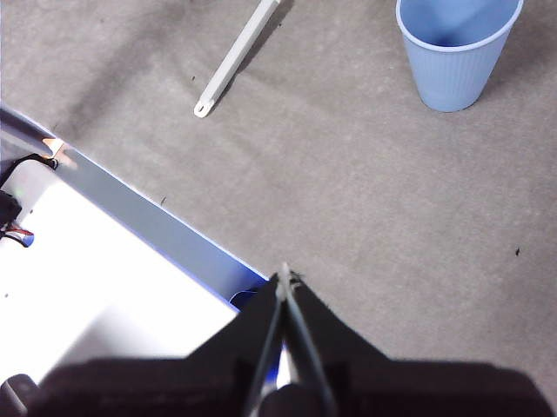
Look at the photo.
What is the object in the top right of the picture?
It is a light blue cup, open at the top.
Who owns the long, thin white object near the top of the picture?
The photo can't tell me that.
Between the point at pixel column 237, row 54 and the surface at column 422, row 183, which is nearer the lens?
surface at column 422, row 183
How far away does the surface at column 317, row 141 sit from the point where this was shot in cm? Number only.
40.6
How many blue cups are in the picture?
Just one.
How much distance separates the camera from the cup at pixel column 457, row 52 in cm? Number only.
27.0
